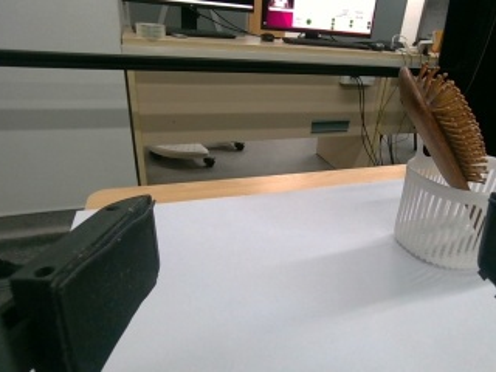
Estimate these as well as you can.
If the camera's far clipping plane were pulled steadily inward, which of the monitor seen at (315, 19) or the wooden hairbrush would get clipped first?
the monitor

Under the rule 'ignore the wooden hairbrush unless it is the farther of it and the monitor from the lens', is the wooden hairbrush ignored?
yes

